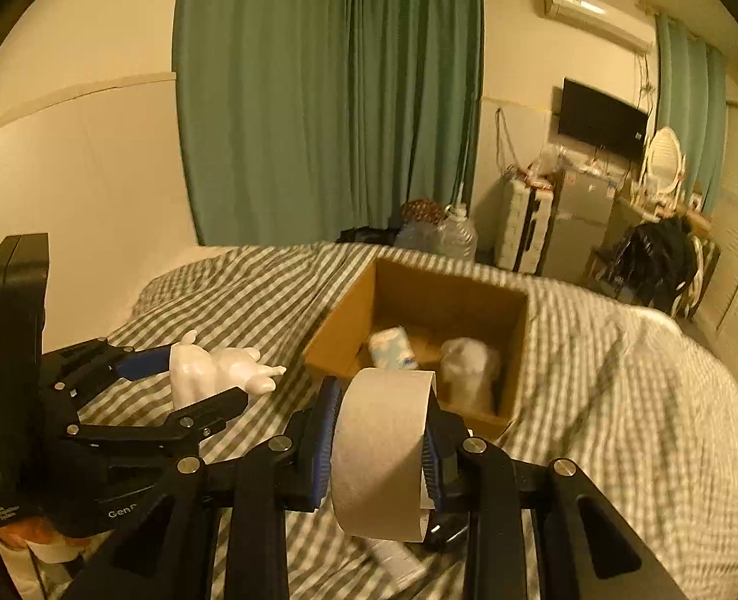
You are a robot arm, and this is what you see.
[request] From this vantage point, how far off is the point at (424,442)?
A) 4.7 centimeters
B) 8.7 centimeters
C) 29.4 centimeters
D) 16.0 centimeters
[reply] B
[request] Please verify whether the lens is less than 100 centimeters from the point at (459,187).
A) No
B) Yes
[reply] A
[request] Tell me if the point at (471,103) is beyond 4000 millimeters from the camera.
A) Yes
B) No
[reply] B
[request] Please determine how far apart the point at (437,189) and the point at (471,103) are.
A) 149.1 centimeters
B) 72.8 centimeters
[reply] B
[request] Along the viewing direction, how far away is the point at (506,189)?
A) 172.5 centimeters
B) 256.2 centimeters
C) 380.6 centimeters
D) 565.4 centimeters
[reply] A
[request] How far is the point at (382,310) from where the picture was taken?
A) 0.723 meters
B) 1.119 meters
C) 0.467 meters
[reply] C
